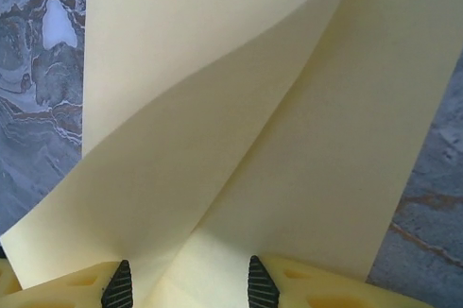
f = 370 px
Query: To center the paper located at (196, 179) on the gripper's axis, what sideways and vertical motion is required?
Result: 2 mm to the right and 18 mm up, roughly.
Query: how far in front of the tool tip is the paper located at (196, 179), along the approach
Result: 17 mm forward.
